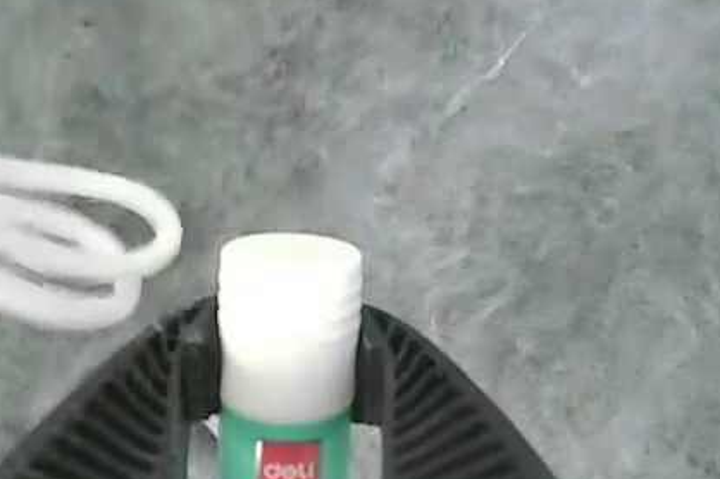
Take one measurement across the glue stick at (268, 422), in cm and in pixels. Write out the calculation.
Real size ~ 2.0 cm
Opposite edges: (220, 422), (349, 423)
Size in the image = sqrt((349 - 220)**2 + (423 - 422)**2) = 129 px
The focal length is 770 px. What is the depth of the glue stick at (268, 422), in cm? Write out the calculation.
Distance = focal length * real size / size in the image = 770 * 2.0 / 129 = 11.9 cm
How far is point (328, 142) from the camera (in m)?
0.238
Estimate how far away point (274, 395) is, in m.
0.116
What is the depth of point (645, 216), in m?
0.240
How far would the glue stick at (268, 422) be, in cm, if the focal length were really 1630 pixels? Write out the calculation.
Distance = focal length * real size / size in the image = 1630 * 2.0 / 129 = 25.3 cm
